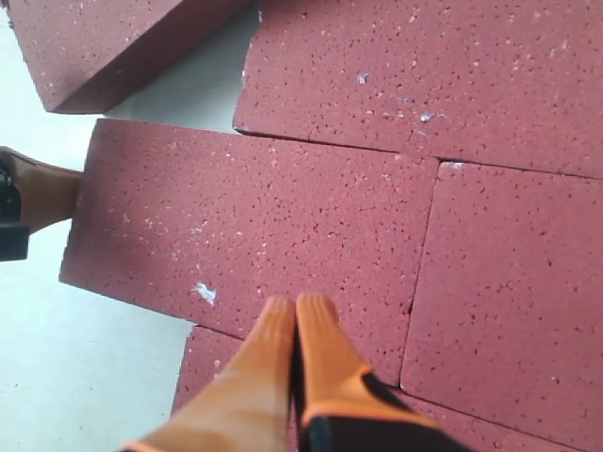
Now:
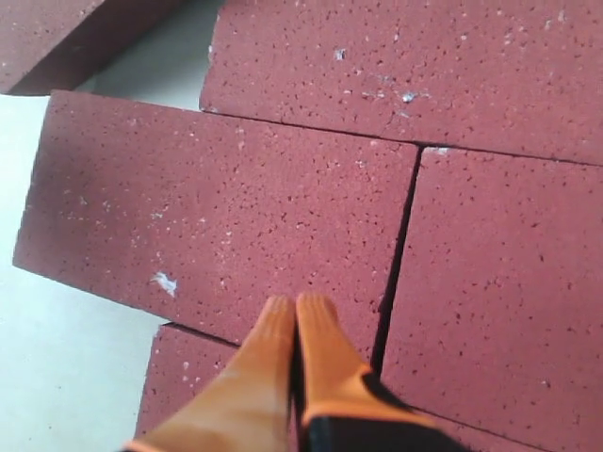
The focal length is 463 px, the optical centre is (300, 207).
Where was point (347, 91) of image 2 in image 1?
[369, 112]
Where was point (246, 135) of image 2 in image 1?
[278, 153]
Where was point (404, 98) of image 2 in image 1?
[422, 118]
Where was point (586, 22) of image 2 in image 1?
[588, 50]
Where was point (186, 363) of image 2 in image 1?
[217, 361]
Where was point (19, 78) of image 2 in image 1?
[65, 98]
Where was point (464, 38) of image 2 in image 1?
[476, 64]
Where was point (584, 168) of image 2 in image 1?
[588, 181]
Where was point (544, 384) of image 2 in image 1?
[553, 380]
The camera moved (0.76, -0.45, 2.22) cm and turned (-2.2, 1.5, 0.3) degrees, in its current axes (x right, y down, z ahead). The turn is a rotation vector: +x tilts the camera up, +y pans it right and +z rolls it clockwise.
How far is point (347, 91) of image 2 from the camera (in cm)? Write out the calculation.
In image 1: (369, 112)
Lens distortion: small
Without the rotation = (369, 112) rotated by (2.2, -1.5, -0.3) degrees = (357, 93)
Parallax in x = 357 − 347 = 10 px
Pixels from centre = 357 − 300 = 57 px
Depth = (focal length × move right − pixels from centre × move ahead) / parallax = (463 × 0.76 − 57 × 2.22) / 10 = (351.88 − 126.54) / 10 = 225.34 / 10 = 22.5 cm
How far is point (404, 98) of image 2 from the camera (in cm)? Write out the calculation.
In image 1: (422, 118)
Lens distortion: small
Without the rotation = (422, 118) rotated by (2.2, -1.5, -0.3) degrees = (410, 99)
Parallax in x = 410 − 404 = 6 px, too small to triangulate
Depth ≈ 22.3 cm
